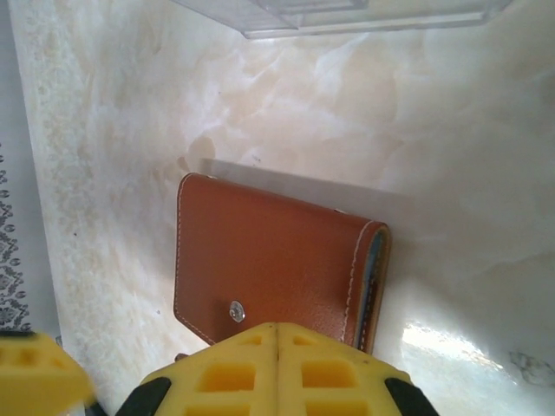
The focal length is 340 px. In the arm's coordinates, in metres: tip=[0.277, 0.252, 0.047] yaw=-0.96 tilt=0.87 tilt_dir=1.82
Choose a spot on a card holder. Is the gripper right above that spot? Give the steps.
Card holder: pixel (269, 260)
Spot straight below the gripper: (322, 319)
Offset right in the image ~ -0.025 m
Offset up in the image ~ 0.013 m
Image right, in the arm's axes = (cos(yaw), sin(yaw)) = (cos(-0.96), sin(-0.96)) = (0.574, -0.819)
Image up, in the arm's axes = (-sin(yaw), cos(yaw)) = (0.819, 0.574)
Move = offset right * image right + offset up * image up = -0.025 * (0.574, -0.819) + 0.013 * (0.819, 0.574) = (-0.004, 0.028) m
New position = tip + move = (0.277, 0.252) + (-0.004, 0.028) = (0.273, 0.280) m
Length of the move = sqrt((-0.004)**2 + 0.028**2) = 0.028 m
Lined up (within 0.02 m)? 0.028 >= 0.02, so no
